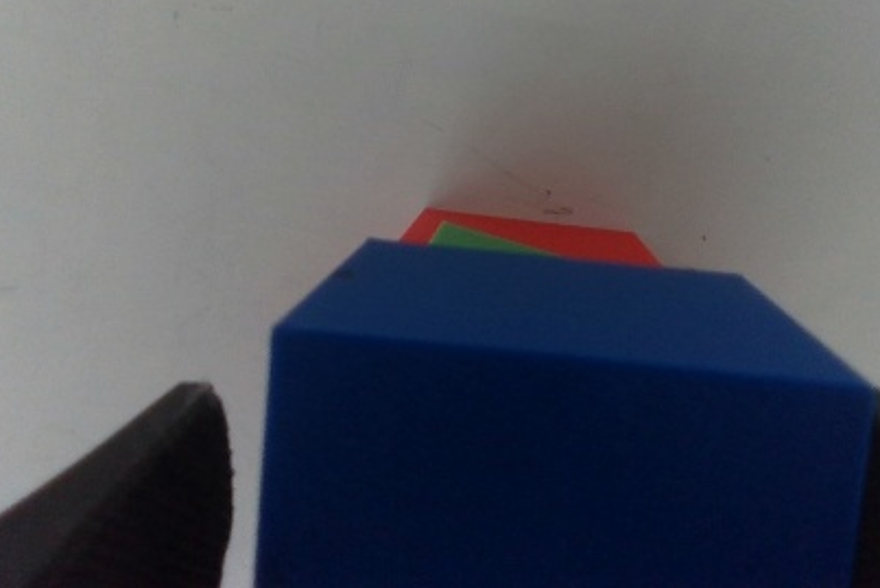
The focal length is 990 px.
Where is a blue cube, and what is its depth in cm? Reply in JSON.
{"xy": [562, 422], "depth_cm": 8.9}
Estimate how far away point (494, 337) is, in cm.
9.2
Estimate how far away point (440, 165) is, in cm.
22.2
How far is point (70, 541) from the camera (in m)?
0.08
